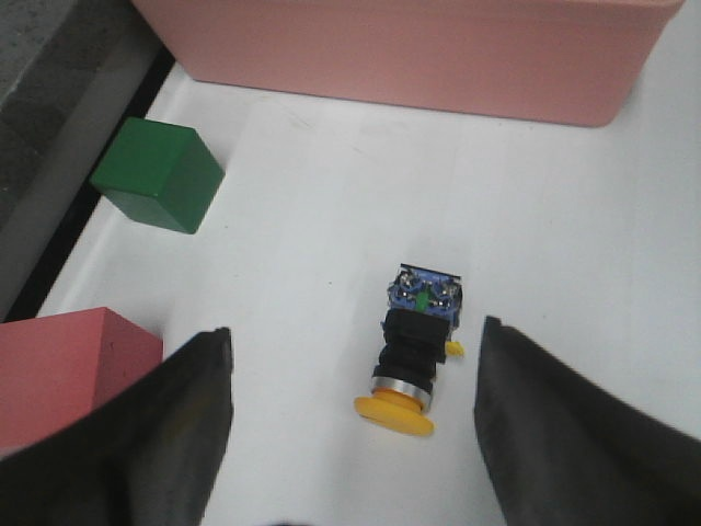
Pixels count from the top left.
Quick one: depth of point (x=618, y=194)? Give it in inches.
Point (x=618, y=194) sits about 11.7 inches away.

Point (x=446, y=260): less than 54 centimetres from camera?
Yes.

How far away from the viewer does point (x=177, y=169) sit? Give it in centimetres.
It's about 30.7 centimetres away.

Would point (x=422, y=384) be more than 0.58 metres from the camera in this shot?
No.

